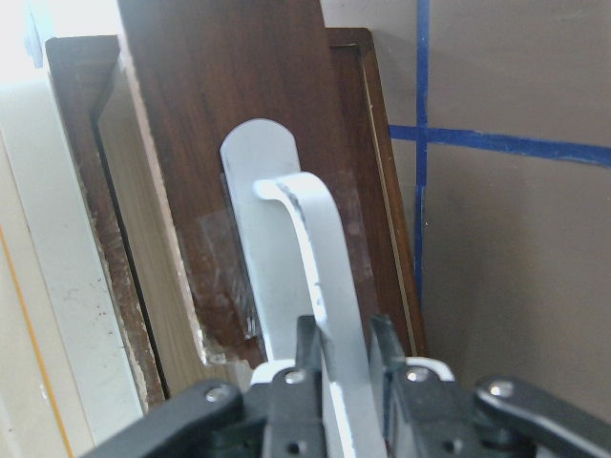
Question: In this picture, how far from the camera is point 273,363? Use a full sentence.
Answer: The image puts point 273,363 at a depth of 5.4 in.

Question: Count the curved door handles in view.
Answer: There is one curved handle.

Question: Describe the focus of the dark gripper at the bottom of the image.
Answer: Blurry and out of focus

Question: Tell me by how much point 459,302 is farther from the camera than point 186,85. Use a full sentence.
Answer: Measured from the camera, point 459,302 sits behind point 186,85 by 6.7 in.

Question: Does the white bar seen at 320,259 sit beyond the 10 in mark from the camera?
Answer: No.

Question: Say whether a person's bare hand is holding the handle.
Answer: No, no bare hand is visible on the handle.

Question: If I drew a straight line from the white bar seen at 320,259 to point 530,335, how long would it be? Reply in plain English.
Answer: Straight-line distance, the white bar seen at 320,259 to point 530,335: 7.8 in.

